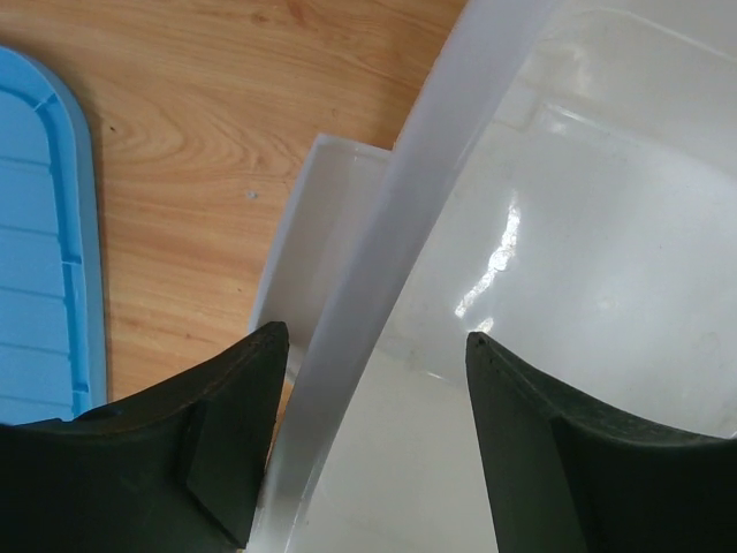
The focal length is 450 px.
Answer this for the image: the surface at (465, 93) closer to the camera than the surface at (568, 381)? (yes/no)
yes
Along the viewing direction, how far away is the surface at (146, 159)? A rough figure will do. Reply in plain English.
I'd estimate 26 centimeters.
The surface at (52, 161) is how far from the camera? A rough figure will do. Reply in plain English.
The depth is 26 centimeters.
how far apart the surface at (121, 369) and the surface at (52, 161)
A rough figure will do. Reply in plain English.
Roughly 14 centimeters.
For this image, is the surface at (121, 369) less than 74 centimeters away from the camera? (yes/no)
yes
So how far away from us is the surface at (487, 286) in this picture? A rough figure will do. Reply in plain English.
I'd estimate 28 centimeters.
Judging from the image, how far is the surface at (568, 381) from the surface at (103, 212)? A rough figure will do. Reply in plain English.
It's about 32 centimeters.
